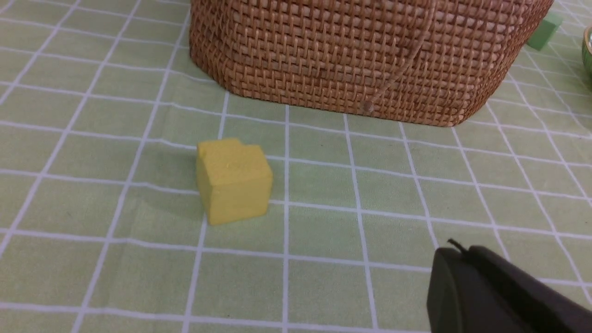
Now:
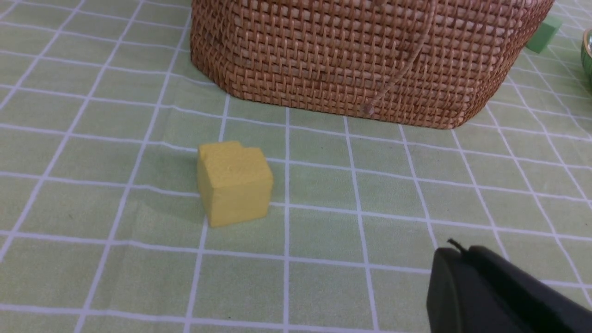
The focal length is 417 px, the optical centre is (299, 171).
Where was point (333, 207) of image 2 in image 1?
[333, 205]
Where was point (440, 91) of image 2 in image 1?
[440, 89]
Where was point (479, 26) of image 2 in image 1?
[480, 22]
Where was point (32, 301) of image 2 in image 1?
[30, 299]
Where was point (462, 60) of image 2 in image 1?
[463, 57]
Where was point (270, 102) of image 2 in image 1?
[270, 99]
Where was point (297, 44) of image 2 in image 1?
[296, 41]
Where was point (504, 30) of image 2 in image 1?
[505, 27]
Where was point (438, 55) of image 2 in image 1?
[439, 52]
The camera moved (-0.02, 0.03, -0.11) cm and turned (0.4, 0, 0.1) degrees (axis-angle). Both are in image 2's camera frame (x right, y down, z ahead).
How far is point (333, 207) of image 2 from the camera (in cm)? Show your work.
Same point in image 1: (333, 205)
Lens distortion: small
Without the rotation = (333, 205) rotated by (-0.4, 0, -0.1) degrees = (333, 208)
Shift in y = 208 - 207 = 1 px, too small to triangulate
Depth: about 27.1 cm
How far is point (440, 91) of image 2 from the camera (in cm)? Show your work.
Same point in image 1: (440, 89)
Lens distortion: small
Without the rotation = (440, 89) rotated by (-0.4, 0, -0.1) degrees = (440, 92)
Shift in y = 92 - 91 = 1 px, too small to triangulate
Depth: about 31.2 cm
